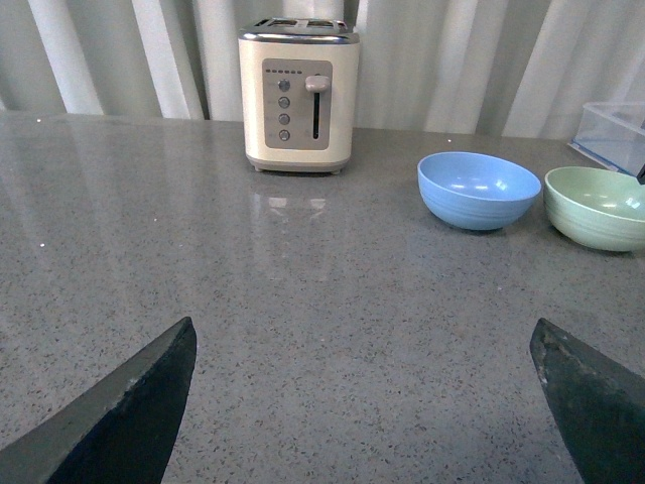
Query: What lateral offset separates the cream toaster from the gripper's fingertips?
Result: 3.6 cm to the left
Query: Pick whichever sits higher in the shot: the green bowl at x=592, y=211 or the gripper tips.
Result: the green bowl at x=592, y=211
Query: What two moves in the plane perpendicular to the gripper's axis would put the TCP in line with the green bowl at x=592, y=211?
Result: 25.4 cm to the right, then 9.4 cm down
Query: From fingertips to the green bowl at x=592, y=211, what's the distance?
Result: 38.7 cm
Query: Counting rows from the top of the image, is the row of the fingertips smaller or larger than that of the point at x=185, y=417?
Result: smaller
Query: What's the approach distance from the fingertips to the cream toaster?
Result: 44.3 cm
